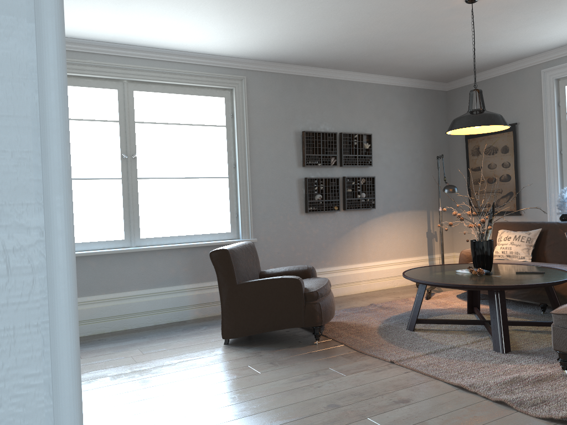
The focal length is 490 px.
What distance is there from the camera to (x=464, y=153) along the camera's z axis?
22.1 ft

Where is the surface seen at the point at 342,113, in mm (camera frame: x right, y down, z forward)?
(728, -1188, 6065)

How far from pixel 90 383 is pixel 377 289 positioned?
388cm

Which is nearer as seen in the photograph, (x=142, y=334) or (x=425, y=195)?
(x=142, y=334)

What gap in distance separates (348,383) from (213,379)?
0.88 m

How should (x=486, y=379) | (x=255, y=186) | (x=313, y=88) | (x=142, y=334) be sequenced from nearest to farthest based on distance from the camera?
1. (x=486, y=379)
2. (x=142, y=334)
3. (x=255, y=186)
4. (x=313, y=88)

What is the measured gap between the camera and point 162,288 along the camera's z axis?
4.92m

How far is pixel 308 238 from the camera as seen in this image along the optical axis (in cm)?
579

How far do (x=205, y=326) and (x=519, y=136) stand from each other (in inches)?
171

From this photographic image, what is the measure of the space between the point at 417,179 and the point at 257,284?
354cm

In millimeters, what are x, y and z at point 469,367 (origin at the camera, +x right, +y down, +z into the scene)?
(1203, 1023, 3180)

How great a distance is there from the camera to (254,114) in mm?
5476

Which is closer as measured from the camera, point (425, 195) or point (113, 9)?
point (113, 9)

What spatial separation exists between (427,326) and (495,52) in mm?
3264

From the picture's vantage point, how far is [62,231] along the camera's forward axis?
209mm

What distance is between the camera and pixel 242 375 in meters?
3.26

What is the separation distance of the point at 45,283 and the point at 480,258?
13.7 ft

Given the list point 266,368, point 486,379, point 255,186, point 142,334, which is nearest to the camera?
point 486,379

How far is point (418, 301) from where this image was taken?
4129 mm

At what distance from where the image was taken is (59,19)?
210 millimetres

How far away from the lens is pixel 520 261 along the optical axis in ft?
16.7

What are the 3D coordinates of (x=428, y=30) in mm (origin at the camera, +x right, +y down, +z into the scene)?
(1393, -1718, 4705)

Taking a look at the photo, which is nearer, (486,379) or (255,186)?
(486,379)
